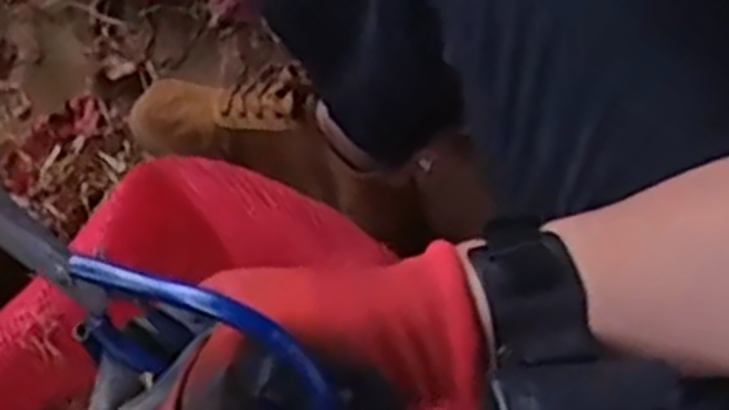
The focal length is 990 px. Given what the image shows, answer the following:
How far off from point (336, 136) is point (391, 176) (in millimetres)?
58

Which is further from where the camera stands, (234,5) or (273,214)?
(234,5)

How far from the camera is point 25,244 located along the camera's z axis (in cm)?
39.6

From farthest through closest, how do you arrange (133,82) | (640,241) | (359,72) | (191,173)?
(133,82)
(359,72)
(191,173)
(640,241)

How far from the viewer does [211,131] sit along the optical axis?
0.826 m

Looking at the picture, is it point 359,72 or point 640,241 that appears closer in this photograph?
point 640,241

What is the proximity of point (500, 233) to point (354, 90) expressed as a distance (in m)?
0.366

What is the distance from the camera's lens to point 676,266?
0.388 metres

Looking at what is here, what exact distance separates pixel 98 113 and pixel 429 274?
596 millimetres

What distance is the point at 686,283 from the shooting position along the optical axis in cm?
38.8

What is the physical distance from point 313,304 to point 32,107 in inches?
24.21

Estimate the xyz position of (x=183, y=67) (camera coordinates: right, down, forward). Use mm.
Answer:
(-181, -138, 969)

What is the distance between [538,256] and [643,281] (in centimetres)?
4.5

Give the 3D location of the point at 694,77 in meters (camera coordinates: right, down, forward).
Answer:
(0.145, -0.057, 0.446)

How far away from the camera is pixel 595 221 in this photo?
0.398 meters

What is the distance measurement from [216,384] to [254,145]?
0.477 m

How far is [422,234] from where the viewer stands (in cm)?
86.5

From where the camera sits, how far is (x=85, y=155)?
883mm

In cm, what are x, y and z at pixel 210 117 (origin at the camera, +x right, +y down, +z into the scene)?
(-13.2, -7.5, 83.3)

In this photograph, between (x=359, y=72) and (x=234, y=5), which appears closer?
(x=359, y=72)

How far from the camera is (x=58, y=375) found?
50.4 centimetres

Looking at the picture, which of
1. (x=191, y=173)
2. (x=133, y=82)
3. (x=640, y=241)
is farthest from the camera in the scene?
(x=133, y=82)

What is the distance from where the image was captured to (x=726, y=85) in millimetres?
446
